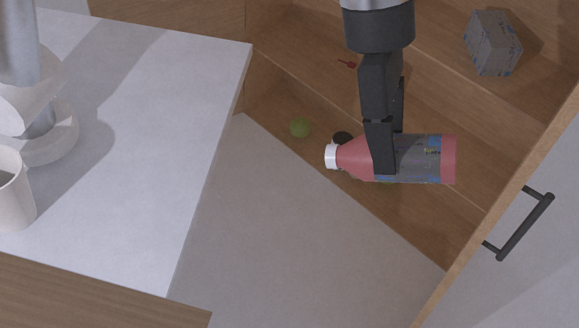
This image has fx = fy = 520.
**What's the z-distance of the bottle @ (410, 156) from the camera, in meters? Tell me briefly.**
Close to 0.572 meters.

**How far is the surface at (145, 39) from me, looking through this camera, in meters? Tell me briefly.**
Around 0.969 meters.

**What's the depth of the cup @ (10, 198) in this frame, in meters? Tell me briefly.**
0.637 meters, roughly.

